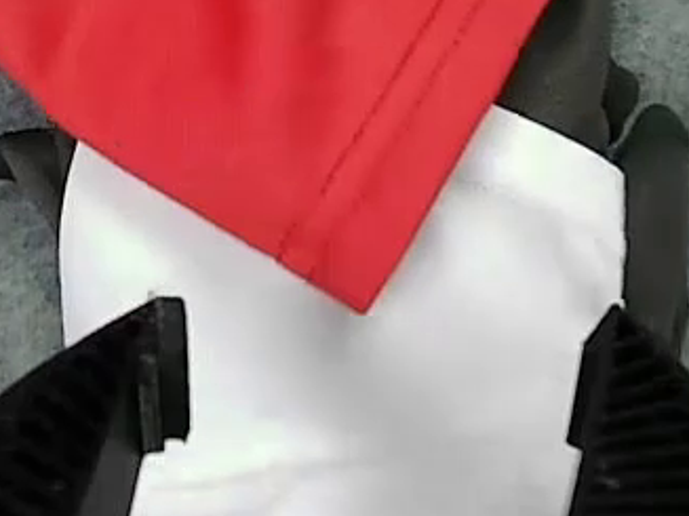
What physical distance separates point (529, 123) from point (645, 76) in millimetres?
34

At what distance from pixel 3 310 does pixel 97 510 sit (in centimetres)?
13.6

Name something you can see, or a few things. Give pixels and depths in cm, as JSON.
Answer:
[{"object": "olive shirt", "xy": [565, 34], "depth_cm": 23.8}, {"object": "white shirt", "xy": [376, 371], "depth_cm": 23.7}]

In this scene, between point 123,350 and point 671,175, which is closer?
point 123,350

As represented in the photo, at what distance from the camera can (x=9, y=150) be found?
214 mm

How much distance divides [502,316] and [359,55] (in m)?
0.074

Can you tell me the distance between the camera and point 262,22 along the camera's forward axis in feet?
0.661

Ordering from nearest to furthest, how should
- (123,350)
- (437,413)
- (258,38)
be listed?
1. (123,350)
2. (258,38)
3. (437,413)

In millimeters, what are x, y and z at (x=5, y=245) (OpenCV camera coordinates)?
(-80, -3, 220)

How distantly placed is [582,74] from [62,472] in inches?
7.09

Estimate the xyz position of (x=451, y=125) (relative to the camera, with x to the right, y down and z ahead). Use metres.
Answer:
(0.024, -0.029, 0.215)

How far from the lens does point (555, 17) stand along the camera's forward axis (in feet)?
0.776

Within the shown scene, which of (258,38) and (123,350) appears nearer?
(123,350)

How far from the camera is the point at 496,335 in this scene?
0.788 feet

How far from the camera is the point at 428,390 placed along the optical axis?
24.0 centimetres

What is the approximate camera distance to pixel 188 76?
0.201 meters

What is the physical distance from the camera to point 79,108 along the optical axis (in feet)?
0.650

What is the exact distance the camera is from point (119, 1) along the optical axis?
0.198 meters
